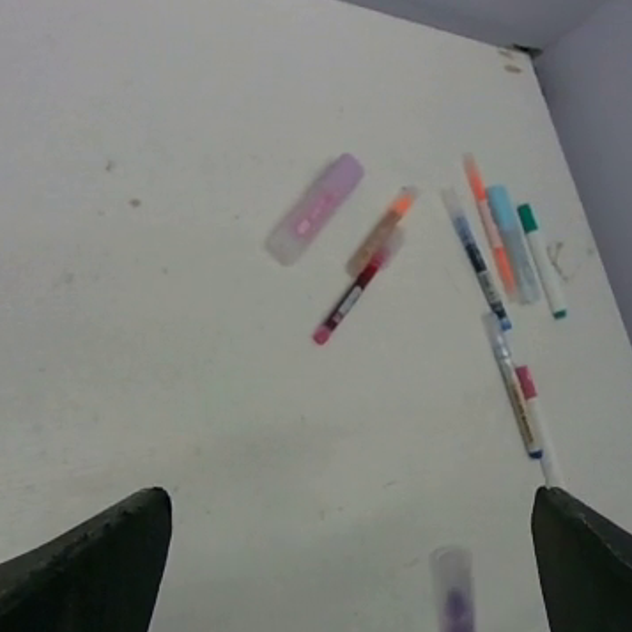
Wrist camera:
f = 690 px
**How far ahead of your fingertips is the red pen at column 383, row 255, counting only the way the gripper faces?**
about 36.8 cm

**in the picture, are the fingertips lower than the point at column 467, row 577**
no

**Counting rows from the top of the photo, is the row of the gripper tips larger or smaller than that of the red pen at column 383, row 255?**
larger

